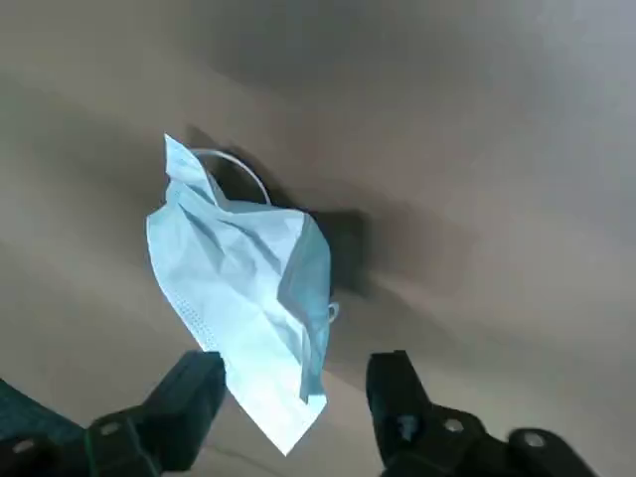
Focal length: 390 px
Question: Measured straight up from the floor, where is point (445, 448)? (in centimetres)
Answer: 11.4cm

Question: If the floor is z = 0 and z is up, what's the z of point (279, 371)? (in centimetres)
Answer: 4.5cm

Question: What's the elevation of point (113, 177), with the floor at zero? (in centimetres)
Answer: 0.0cm

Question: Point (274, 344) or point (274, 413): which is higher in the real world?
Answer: point (274, 413)

